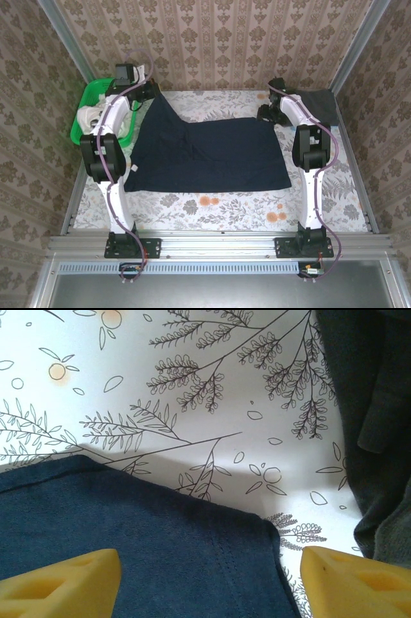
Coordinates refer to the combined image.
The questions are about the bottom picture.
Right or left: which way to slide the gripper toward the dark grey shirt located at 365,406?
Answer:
Relative to my fingers, the dark grey shirt located at 365,406 is on my right.
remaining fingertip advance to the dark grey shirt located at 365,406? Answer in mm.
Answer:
The forward offset of the dark grey shirt located at 365,406 from the gripper's fingertips along the tool axis is 30 mm.
